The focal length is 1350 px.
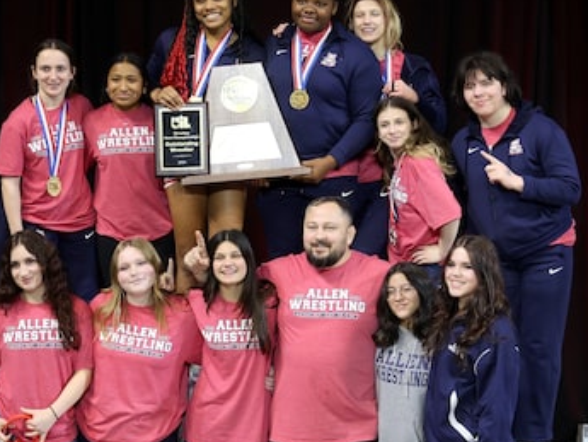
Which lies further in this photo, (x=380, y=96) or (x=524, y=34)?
(x=524, y=34)

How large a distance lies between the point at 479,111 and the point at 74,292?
5.36 ft

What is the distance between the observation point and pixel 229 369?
4.38 meters

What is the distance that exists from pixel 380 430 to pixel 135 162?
1419mm

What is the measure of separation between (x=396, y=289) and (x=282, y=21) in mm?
2852

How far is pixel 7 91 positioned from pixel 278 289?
308cm

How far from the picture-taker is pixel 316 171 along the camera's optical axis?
4.75 metres

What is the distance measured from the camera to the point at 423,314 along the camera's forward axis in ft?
14.1

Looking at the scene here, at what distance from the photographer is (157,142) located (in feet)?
15.5

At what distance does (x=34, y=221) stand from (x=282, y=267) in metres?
1.12

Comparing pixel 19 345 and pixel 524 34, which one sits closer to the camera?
pixel 19 345

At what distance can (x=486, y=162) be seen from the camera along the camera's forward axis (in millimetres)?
4630

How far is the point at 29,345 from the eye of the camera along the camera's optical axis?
4.42 metres

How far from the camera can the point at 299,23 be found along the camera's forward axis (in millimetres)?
4900

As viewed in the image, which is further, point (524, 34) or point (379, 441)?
point (524, 34)

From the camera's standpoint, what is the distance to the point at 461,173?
470 cm

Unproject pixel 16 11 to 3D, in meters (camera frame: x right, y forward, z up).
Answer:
(-1.46, 7.01, 1.10)

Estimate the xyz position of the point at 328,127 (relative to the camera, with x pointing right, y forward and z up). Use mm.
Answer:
(122, 4848, 337)

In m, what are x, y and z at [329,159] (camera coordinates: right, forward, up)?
(0.13, 4.75, 0.22)

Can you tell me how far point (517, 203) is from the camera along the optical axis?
4582 millimetres

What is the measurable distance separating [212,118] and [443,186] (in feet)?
2.78
